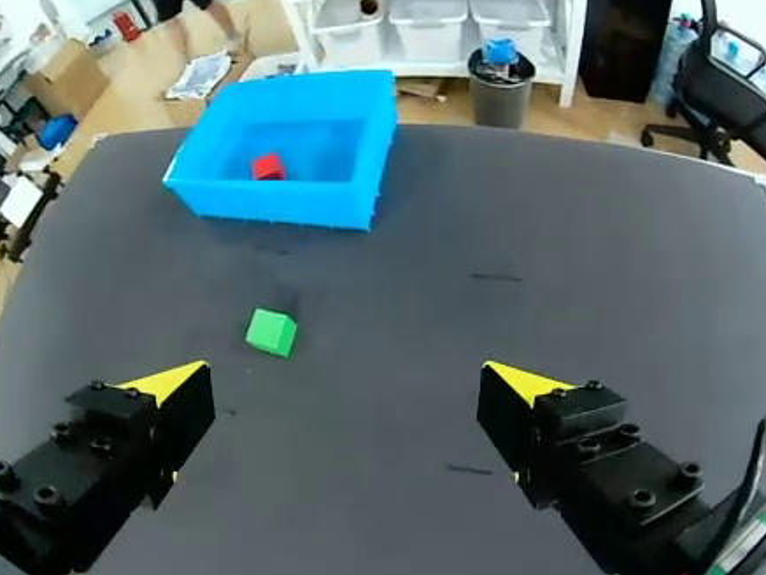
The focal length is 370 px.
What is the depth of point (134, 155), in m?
0.530
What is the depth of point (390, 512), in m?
0.220
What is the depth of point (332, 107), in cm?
42.1
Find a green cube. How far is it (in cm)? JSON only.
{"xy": [270, 333], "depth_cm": 28.8}
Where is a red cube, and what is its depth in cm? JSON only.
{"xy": [267, 167], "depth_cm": 38.5}
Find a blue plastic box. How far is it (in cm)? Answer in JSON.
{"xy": [330, 123], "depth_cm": 43.9}
